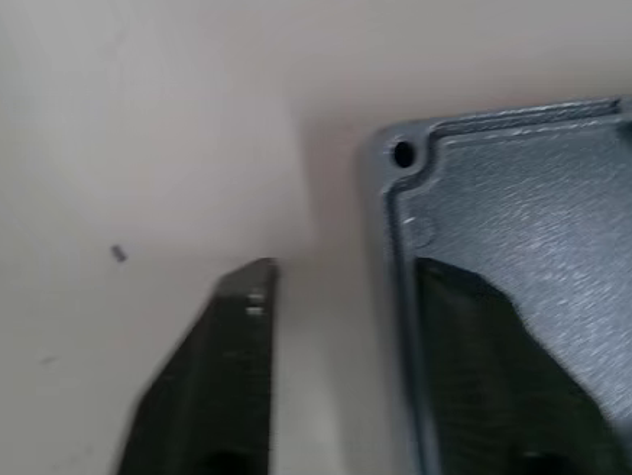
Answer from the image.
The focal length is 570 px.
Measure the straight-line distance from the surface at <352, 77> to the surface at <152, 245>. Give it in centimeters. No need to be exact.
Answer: About 5 centimetres.
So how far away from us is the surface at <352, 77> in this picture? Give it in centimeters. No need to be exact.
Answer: About 10 centimetres.
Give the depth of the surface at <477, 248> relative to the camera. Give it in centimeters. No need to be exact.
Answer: About 10 centimetres.
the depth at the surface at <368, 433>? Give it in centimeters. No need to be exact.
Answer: About 11 centimetres.
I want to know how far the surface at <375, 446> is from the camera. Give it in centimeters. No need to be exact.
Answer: About 11 centimetres.
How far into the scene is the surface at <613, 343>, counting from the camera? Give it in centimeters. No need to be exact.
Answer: About 11 centimetres.
